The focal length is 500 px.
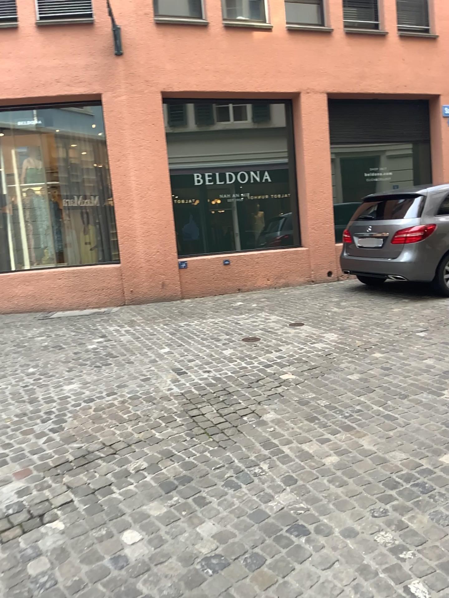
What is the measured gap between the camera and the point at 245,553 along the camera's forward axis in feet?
6.90

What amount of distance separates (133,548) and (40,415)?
1714mm

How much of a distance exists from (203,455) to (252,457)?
0.96ft

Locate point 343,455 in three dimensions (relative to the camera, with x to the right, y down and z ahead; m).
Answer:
(0.68, 0.93, 2.83)

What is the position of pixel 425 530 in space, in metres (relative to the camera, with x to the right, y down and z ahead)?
(0.88, 1.04, 2.18)

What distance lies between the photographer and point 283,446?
3.00 metres

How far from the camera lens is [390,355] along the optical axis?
173 inches

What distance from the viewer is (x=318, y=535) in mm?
2199

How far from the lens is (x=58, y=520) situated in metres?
2.40

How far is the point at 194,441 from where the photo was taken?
313 cm

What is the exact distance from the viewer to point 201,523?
232 cm

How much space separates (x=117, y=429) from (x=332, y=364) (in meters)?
1.96

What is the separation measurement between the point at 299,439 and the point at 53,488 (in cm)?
144

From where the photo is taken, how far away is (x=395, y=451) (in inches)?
111

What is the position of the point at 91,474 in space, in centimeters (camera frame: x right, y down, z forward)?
(-74, 102, 280)

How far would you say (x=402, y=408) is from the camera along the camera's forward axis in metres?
3.33
